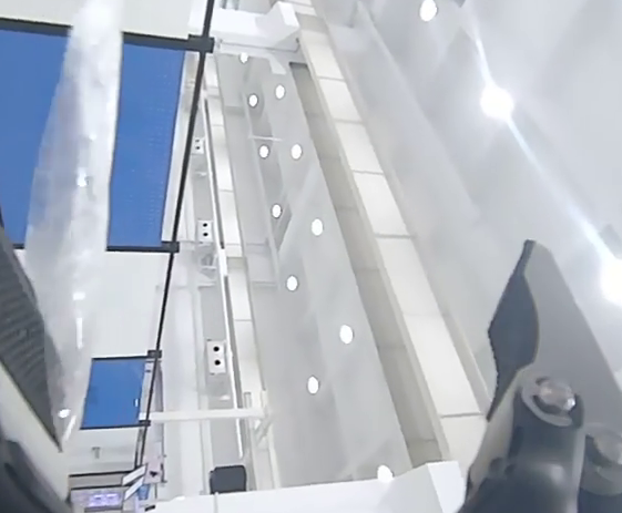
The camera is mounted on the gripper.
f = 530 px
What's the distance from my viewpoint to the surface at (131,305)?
379.3 centimeters from the camera.

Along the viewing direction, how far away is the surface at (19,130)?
Roughly 250.8 centimeters.

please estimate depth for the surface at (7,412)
The camera is 7.6 centimeters from the surface at (7,412).

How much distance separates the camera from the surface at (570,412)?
The surface at (570,412) sits about 8.6 centimeters away.

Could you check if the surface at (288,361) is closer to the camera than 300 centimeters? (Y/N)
N.

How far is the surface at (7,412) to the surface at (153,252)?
Around 347.1 centimeters, point to point.

